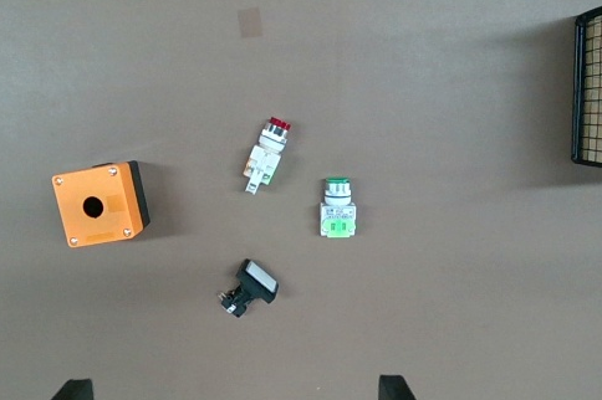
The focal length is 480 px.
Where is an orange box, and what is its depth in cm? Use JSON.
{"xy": [101, 201], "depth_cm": 48.9}
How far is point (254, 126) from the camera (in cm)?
53.2
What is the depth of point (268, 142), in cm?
50.6
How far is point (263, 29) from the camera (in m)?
0.513
